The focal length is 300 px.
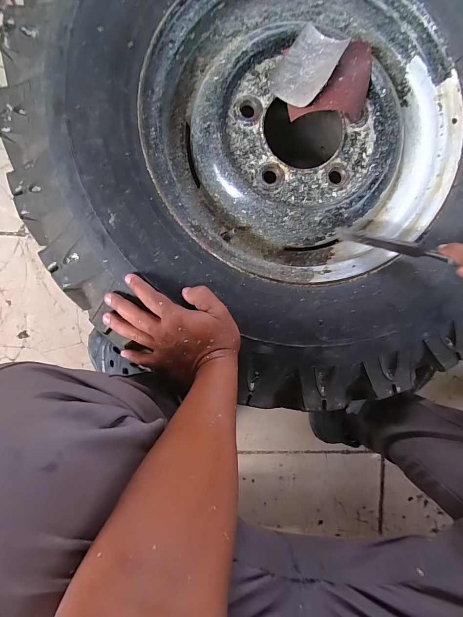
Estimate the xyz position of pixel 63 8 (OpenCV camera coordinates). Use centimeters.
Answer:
(-19.5, -34.7, 35.0)

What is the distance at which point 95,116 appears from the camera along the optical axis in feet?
1.18

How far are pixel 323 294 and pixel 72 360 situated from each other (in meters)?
0.47

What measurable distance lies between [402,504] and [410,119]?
0.75 m

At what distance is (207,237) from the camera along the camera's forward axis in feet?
1.34

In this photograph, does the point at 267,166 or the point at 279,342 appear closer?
the point at 279,342

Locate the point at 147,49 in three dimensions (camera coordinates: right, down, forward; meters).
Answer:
(-0.108, -0.332, 0.387)

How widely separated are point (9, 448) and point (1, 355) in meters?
0.52

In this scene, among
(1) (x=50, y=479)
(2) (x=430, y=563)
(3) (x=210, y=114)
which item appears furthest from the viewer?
(3) (x=210, y=114)

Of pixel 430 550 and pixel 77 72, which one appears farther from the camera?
pixel 77 72

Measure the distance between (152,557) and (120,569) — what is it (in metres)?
0.01

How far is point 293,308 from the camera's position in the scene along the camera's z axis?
1.277 feet

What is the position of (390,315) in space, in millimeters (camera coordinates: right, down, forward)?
(205, 9, 390)

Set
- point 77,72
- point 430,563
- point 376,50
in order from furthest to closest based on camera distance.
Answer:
point 376,50 → point 77,72 → point 430,563

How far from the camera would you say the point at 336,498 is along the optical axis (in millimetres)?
615

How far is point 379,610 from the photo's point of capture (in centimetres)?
26.0

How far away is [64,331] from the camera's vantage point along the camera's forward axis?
55.6 centimetres

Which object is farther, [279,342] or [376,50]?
[376,50]

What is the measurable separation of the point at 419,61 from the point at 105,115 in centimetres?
44.6

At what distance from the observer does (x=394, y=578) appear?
0.883 ft

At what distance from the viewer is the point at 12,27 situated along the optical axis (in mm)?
361

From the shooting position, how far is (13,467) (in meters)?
0.14

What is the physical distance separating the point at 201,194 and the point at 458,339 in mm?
417
